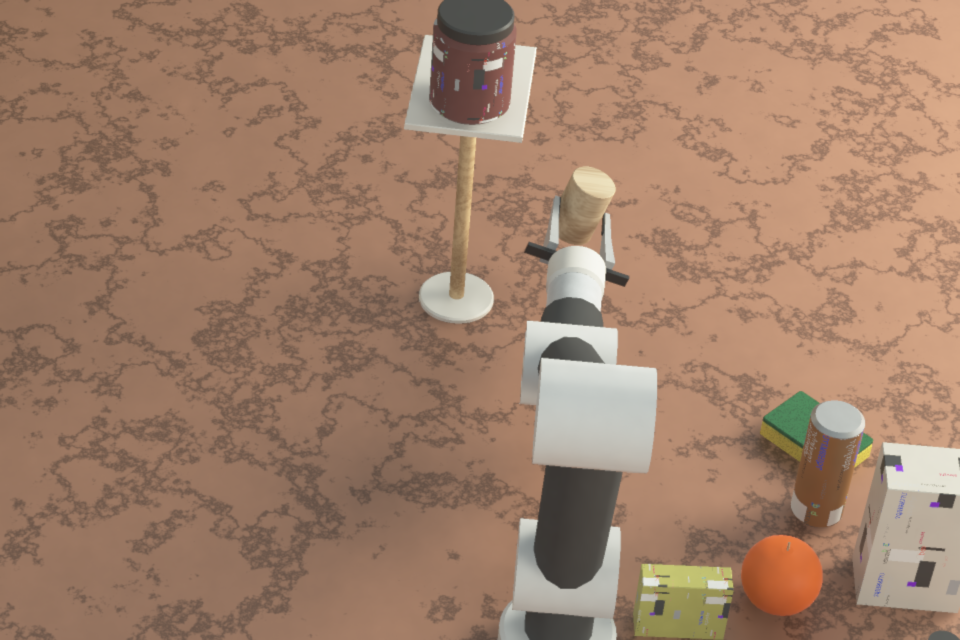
The camera is separated from the box seen at (911, 531) by 2.0m.
When pixel (587, 590) and the cylinder seen at (584, 204) are compared by camera distance, the farther is the cylinder seen at (584, 204).
From where the picture was taken, the jar seen at (472, 60) is about 2.1m away.
